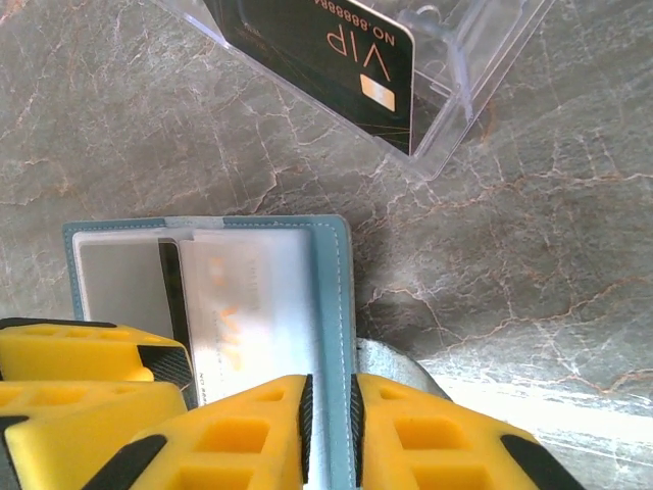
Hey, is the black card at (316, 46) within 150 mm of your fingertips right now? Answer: yes
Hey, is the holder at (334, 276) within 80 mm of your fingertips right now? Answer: yes
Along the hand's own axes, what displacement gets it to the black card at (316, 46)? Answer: left: 4 mm, up: 73 mm, forward: 48 mm
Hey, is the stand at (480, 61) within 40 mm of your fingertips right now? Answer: no
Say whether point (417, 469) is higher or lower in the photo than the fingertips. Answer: lower
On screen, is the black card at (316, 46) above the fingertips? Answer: yes
